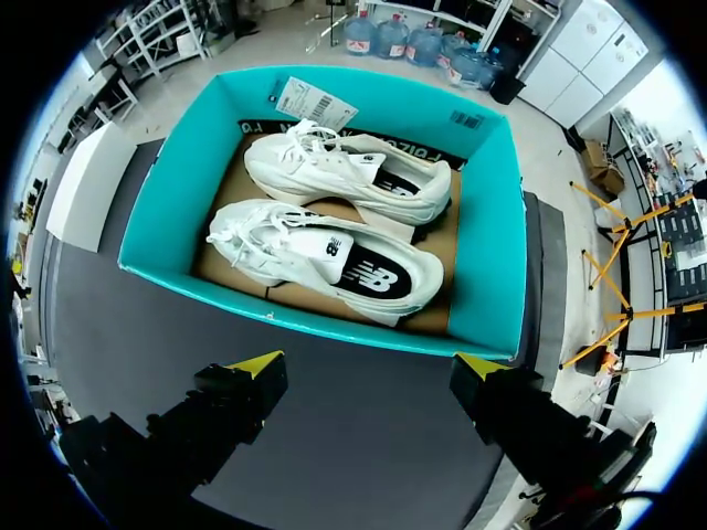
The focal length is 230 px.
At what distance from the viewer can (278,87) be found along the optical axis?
22.3 cm

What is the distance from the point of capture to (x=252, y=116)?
281 mm

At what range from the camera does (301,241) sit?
22.0 centimetres

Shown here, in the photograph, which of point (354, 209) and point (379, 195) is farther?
point (354, 209)

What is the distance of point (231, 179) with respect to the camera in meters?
0.311

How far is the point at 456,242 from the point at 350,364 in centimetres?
23.3

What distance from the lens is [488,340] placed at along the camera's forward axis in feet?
0.674

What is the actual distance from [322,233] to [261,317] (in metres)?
0.108

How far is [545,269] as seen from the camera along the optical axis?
351 mm

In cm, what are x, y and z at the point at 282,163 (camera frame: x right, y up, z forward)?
(-10.8, 13.3, 24.9)

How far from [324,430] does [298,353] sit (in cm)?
12.2

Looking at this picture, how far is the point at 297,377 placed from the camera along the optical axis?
0.926 feet

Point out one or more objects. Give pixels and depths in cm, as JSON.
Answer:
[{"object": "paper tag", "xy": [312, 101], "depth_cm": 25.0}]

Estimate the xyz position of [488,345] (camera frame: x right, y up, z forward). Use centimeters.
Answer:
(11.9, -7.3, 20.3)

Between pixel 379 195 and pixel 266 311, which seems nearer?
pixel 266 311

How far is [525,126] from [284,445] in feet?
8.316

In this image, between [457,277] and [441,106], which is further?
[457,277]

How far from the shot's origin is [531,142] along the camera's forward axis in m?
1.425
